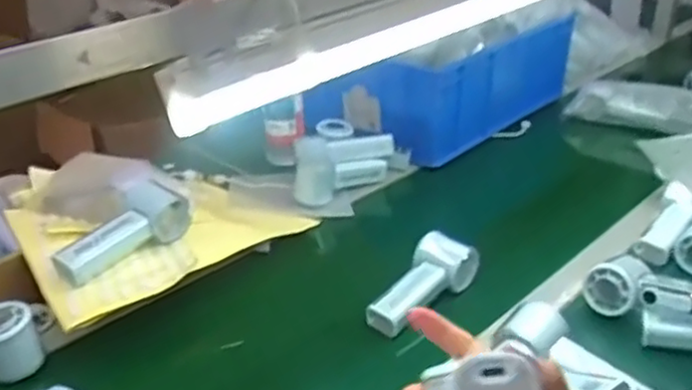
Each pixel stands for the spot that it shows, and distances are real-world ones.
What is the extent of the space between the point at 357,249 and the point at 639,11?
1.187 m

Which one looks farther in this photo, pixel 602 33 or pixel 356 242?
pixel 602 33

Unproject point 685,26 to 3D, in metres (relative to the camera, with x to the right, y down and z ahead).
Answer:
(0.886, -0.440, 1.779)

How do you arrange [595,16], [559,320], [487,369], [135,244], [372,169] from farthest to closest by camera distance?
[595,16] > [372,169] > [135,244] > [559,320] > [487,369]

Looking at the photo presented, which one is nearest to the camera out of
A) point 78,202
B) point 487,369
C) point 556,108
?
point 487,369

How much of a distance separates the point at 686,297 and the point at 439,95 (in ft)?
1.615

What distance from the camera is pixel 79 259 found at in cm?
70.5

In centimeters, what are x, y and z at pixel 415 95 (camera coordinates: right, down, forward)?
(11.1, -16.1, 109.6)

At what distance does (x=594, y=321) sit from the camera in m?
0.744

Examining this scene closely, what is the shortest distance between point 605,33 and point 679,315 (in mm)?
1081

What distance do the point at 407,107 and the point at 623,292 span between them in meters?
0.498

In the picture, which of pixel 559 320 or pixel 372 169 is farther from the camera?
pixel 372 169

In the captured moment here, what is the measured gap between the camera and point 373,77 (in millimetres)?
1132

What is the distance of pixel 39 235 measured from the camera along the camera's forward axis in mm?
768

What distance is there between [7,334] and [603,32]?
1.437m

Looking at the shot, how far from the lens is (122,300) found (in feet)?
2.243

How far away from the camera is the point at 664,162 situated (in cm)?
77.2

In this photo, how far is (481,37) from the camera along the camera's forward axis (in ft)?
4.135

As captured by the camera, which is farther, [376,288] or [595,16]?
[595,16]

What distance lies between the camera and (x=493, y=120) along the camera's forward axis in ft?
3.859

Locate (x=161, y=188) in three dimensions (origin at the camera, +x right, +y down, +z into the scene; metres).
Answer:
(-0.222, -0.008, 0.820)

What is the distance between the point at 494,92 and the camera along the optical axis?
116.9 cm

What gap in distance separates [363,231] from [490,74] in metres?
0.349
